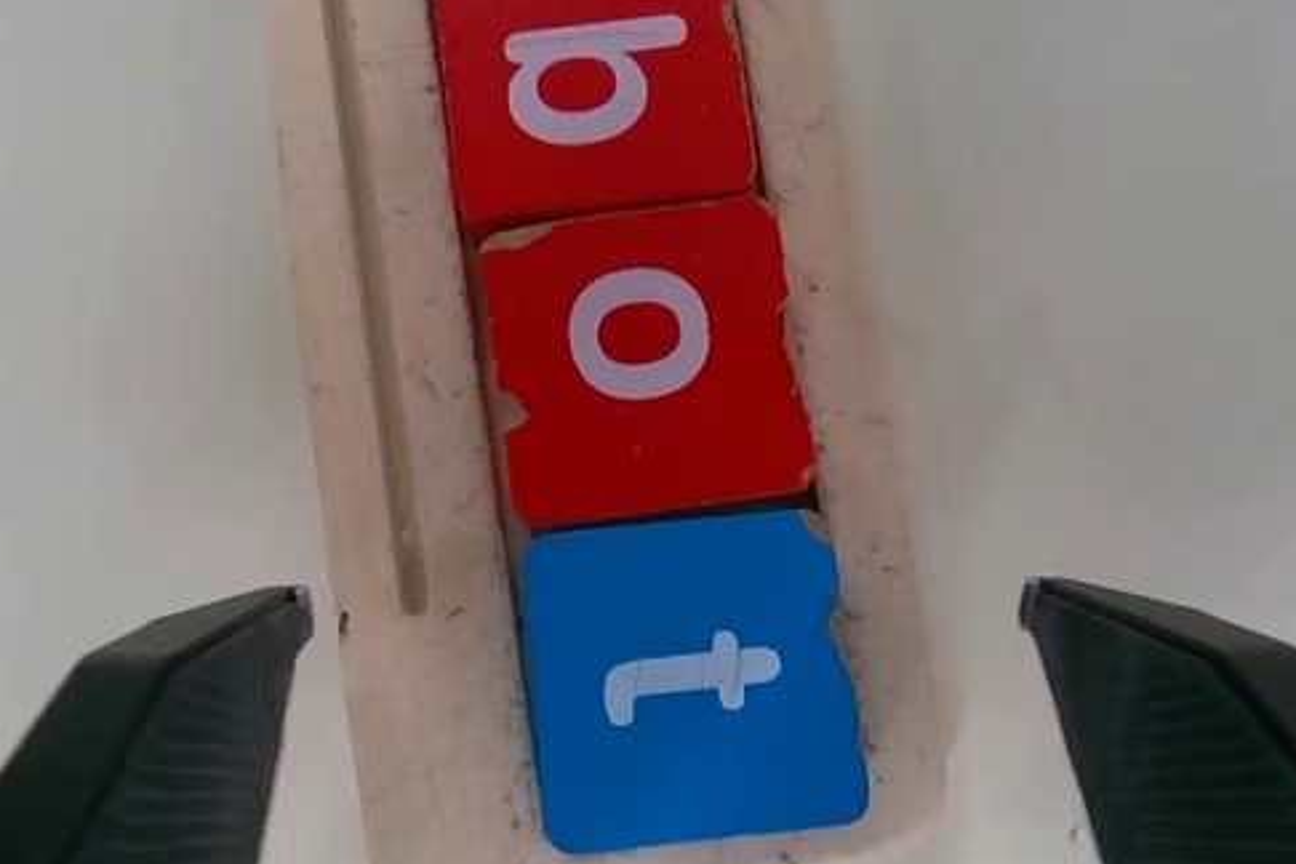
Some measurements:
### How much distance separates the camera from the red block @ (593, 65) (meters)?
0.112

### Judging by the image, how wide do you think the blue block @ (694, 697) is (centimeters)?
3.1

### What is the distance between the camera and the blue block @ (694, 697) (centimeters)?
10.3

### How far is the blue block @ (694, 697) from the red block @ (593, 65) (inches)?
2.6

